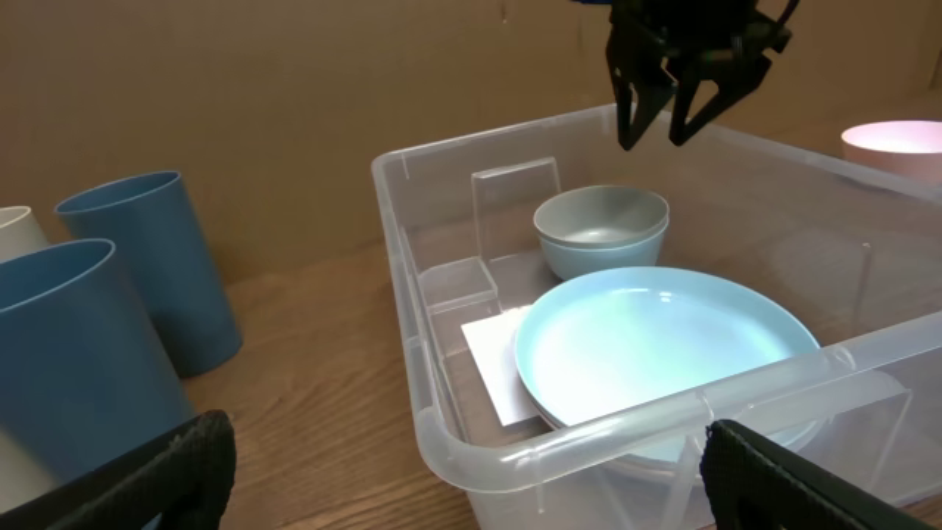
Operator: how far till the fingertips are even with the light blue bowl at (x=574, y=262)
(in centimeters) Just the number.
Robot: 28.0
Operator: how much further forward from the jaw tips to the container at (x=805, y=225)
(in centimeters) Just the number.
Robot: 21.9
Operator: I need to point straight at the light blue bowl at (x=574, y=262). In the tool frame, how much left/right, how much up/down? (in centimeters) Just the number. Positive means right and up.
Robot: [8.3, -9.7]
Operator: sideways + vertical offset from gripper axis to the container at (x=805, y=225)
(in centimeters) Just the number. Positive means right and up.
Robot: [21.7, -4.0]
